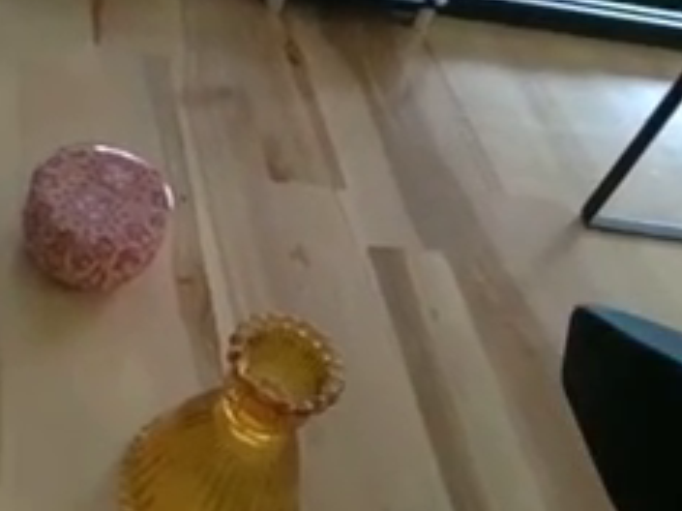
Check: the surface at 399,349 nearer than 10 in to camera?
No
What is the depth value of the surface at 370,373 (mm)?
438
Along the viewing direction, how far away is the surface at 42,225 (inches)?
15.0
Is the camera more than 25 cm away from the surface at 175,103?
Yes
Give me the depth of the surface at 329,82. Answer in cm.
57.7
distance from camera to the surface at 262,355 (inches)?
12.3
